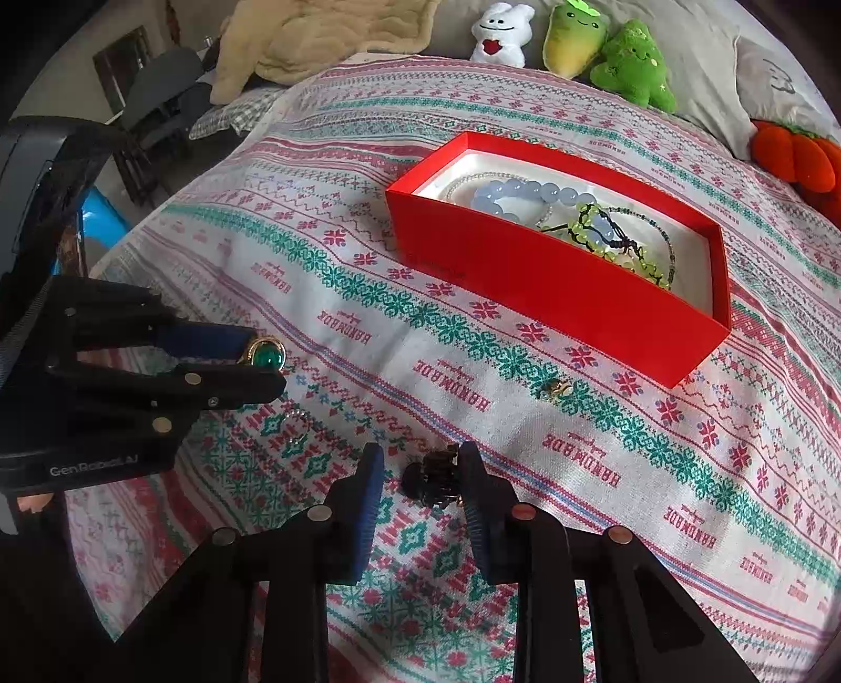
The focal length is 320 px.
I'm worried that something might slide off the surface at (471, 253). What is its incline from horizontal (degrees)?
89
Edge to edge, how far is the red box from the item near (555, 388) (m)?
0.025
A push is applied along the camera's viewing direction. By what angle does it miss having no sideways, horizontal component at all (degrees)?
35
